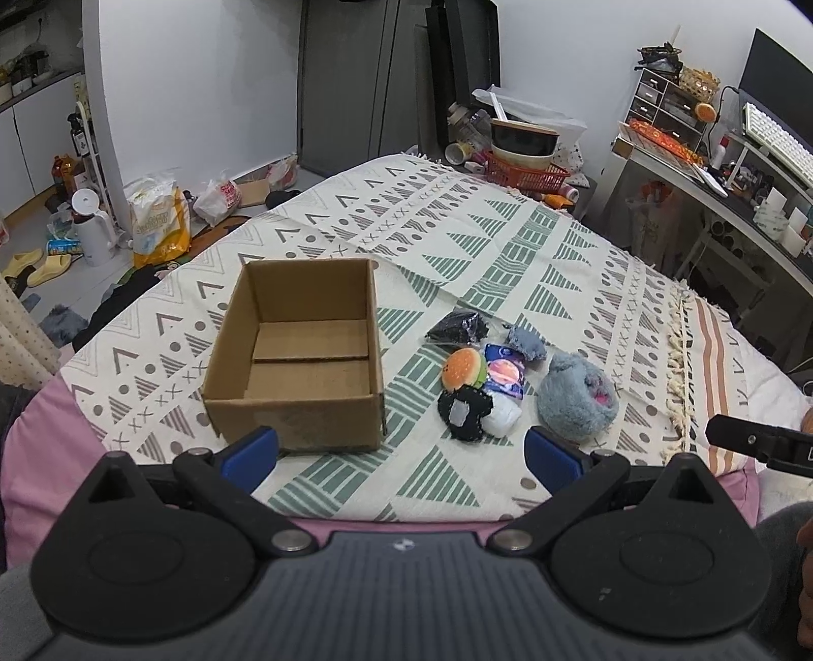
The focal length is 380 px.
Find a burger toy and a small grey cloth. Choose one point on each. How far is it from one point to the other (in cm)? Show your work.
Burger toy: pixel (462, 367), depth ≈ 40.1 cm
Small grey cloth: pixel (525, 341), depth ≈ 43.3 cm
Difference in the image plane ≈ 8.6 cm
Depth difference = 43.3 − 40.1 = 3.2 cm
Distance = √(difference in the image plane² + depth difference²) = √(8.6² + 3.2²) = 9.2 cm
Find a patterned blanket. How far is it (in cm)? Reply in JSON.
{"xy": [458, 245], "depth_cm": 62.0}
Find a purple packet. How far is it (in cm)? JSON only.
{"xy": [503, 374], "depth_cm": 41.6}
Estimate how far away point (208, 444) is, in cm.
35.2
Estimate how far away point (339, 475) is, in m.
0.33
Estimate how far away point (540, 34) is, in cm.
82.4
